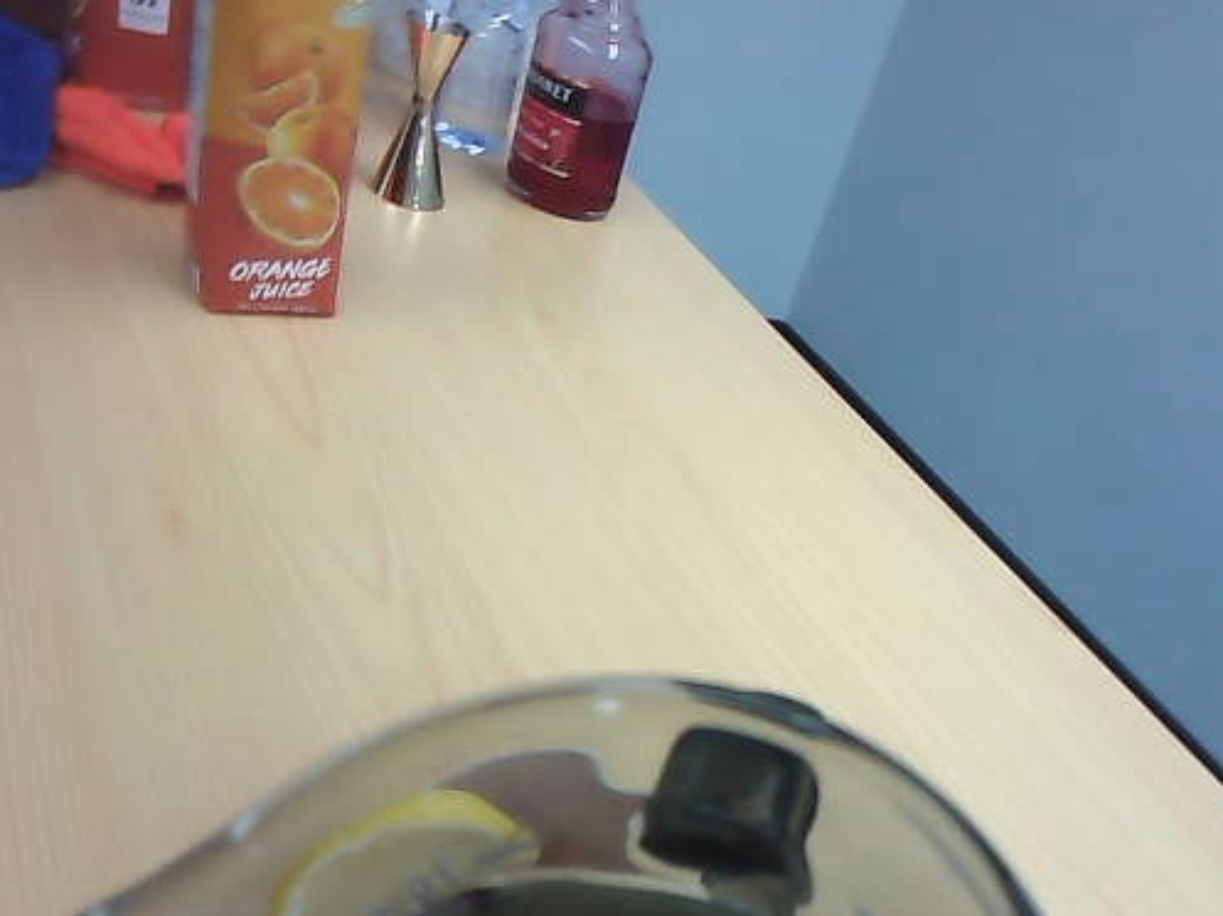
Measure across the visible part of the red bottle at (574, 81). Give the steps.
Actual size ~ 8.3 cm
Edges: (529, 72), (640, 96)
Apparent size = sqrt((640 - 529)**2 + (96 - 72)**2) = 114 px
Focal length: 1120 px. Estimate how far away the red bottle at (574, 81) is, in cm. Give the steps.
Distance from the camera = focal length * actual size / apparent size = 1120 * 8.3 / 114 = 81.5 cm
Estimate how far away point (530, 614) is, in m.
0.515
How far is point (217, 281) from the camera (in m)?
0.603
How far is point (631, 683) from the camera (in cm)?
48.4
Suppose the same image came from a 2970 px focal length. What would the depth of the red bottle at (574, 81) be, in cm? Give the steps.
Distance from the camera = focal length * actual size / apparent size = 2970 * 8.3 / 114 = 216.2 cm
